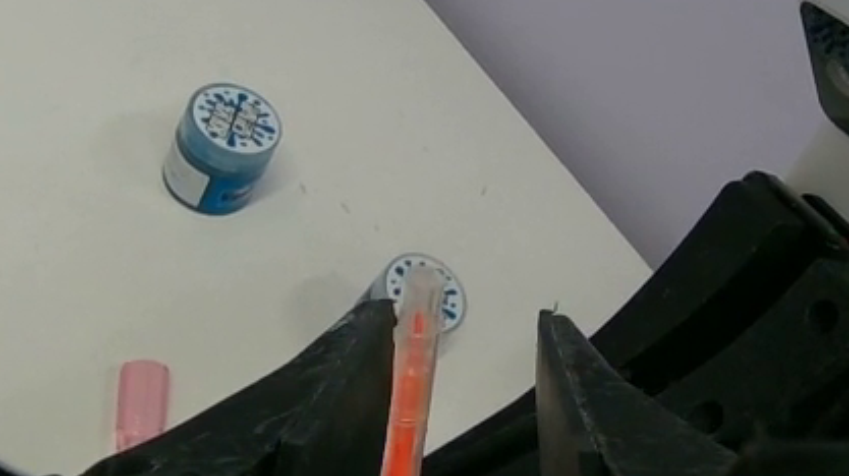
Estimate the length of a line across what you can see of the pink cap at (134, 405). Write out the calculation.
Real size ≈ 2.7 cm
Endpoints: (117, 405), (167, 405)
Apparent size = 167 - 117 = 50 px
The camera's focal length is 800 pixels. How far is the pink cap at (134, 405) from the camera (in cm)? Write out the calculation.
Depth = focal length * real size / apparent size = 800 * 2.7 / 50 = 43.2 cm
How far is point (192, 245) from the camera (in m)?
0.542
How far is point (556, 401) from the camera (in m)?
0.105
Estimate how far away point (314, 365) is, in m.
0.110
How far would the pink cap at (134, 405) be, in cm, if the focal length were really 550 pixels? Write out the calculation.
Depth = focal length * real size / apparent size = 550 * 2.7 / 50 = 29.7 cm
